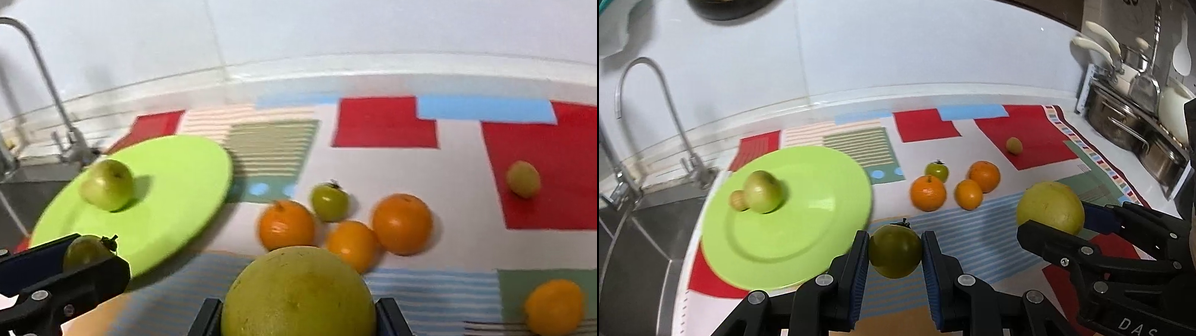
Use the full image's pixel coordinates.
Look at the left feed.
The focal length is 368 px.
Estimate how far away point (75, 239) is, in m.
0.15
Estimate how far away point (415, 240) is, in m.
0.22
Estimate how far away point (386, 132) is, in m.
0.36
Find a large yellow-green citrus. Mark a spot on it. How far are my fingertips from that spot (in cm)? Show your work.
Where the fingertips would meet: pixel (301, 308), depth ≈ 12.9 cm
Large yellow-green citrus: pixel (297, 321), depth ≈ 9.4 cm
Forward = object depth - fingertip depth = 9.4 - 12.9 = -3.5 cm
Right of the fingertips ≈ -0.1 cm
Down from the fingertips ≈ -0.6 cm
Distance = √(forward² + right² + down²) = √((-3.5)² + (-0.1)² + (-0.6)²) = 3.6 cm
